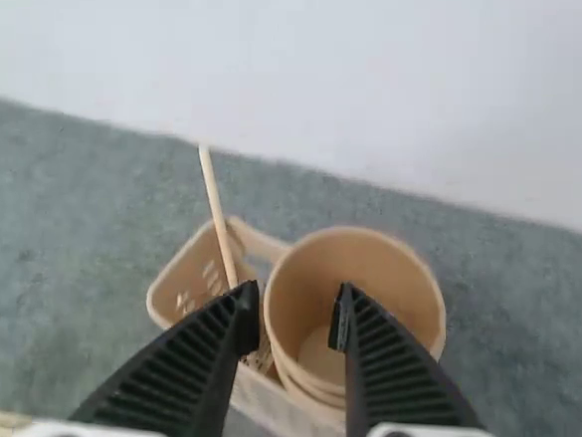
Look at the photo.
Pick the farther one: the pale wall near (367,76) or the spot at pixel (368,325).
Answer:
Farther: the pale wall near (367,76)
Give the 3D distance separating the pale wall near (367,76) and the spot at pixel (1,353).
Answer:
That's roughly 40.7 centimetres.
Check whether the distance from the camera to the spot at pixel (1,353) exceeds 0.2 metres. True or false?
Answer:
true
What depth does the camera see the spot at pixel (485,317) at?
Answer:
It's about 38.6 centimetres away.
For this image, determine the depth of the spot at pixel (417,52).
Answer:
About 37.2 centimetres.
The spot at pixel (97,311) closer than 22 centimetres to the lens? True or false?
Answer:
false
